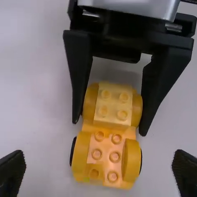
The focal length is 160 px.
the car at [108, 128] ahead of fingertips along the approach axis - 5.0 centimeters
